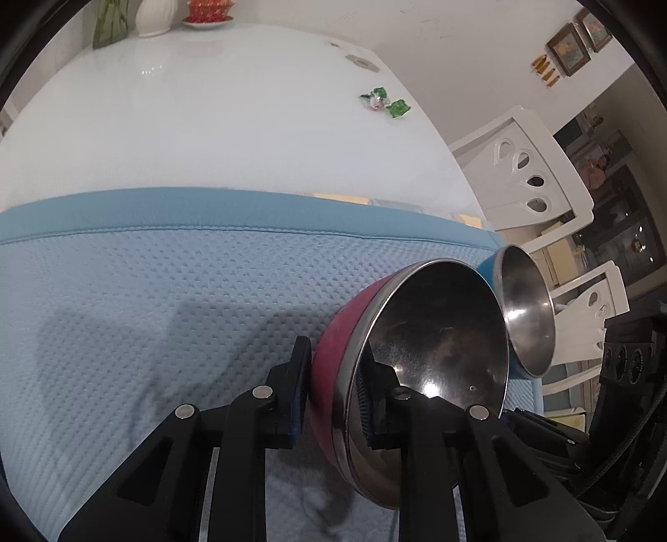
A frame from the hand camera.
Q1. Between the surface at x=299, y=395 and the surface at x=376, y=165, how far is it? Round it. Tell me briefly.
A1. Around 10 inches.

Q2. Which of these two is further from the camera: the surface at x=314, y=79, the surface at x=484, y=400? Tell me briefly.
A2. It's the surface at x=314, y=79.

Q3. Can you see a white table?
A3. yes

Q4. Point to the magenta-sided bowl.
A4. x=433, y=358

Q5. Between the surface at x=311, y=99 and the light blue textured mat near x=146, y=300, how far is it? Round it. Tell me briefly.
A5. I get 12 inches.

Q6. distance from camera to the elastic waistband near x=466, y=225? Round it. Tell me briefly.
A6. I can't tell, because I don't see any elastic waistband.

